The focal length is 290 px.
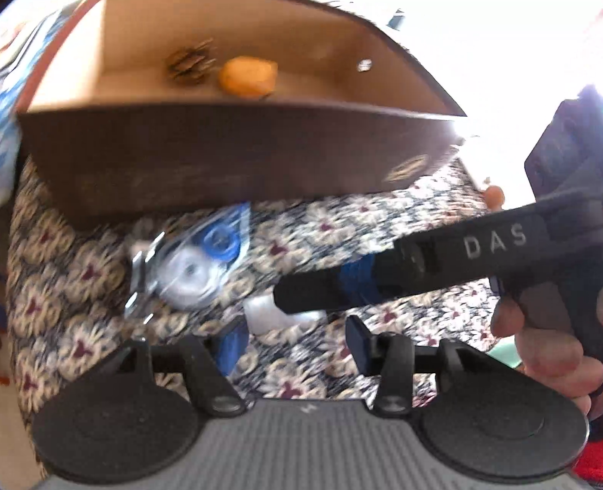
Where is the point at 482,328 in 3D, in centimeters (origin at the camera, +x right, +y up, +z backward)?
(19.3, -8.9, -25.0)

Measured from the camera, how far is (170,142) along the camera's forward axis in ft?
0.359

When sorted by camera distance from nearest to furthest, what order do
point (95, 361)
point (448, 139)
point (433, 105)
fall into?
point (95, 361) < point (448, 139) < point (433, 105)

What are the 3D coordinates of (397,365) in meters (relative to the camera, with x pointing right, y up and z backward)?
(0.028, -0.036, -0.075)

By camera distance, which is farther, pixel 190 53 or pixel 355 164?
pixel 190 53

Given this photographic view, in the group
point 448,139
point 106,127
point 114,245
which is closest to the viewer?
point 106,127

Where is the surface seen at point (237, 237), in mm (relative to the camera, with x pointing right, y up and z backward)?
(-41, 5, -181)

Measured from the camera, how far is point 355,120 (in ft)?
0.436

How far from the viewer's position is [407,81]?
0.822 ft

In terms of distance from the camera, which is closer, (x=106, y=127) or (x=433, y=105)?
(x=106, y=127)

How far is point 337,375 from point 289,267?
8.2 cm

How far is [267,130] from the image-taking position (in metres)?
0.123

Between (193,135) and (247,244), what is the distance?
0.091 metres

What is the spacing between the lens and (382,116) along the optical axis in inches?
5.31

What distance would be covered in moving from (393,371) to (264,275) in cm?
12.9

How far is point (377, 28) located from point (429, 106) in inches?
5.22

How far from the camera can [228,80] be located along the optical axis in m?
0.237

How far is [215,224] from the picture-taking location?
0.182 metres

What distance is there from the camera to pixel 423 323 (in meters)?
0.222

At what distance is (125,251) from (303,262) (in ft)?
0.409

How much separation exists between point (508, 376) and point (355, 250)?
17.4cm

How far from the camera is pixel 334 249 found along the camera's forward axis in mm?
221

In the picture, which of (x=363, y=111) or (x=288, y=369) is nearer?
(x=363, y=111)
